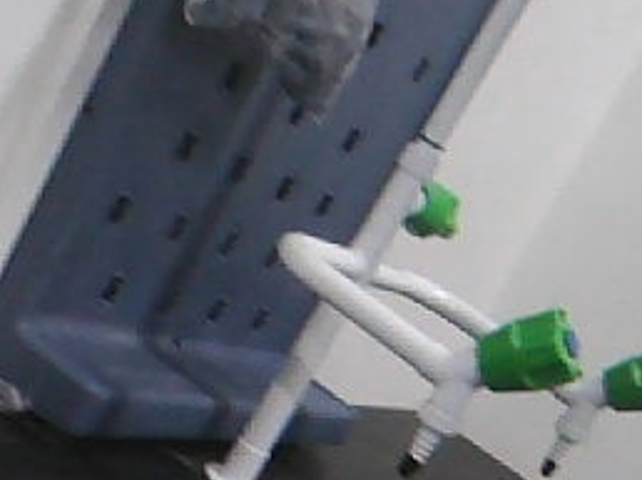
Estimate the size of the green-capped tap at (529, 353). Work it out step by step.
Actual span ≈ 5.7 cm
Opposite edges: (477, 367), (579, 341)
Span in the image = √((579 - 477)² + (367 - 341)²) = 105 px
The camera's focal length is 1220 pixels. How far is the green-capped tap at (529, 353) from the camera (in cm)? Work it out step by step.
Depth = focal length · actual span / span in the image = 1220 · 5.7 / 105 = 66.2 cm
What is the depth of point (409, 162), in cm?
83.2
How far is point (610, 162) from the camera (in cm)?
143.0
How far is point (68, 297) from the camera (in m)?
0.831
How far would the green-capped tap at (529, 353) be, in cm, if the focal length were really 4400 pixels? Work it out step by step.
Depth = focal length · actual span / span in the image = 4400 · 5.7 / 105 = 238.9 cm
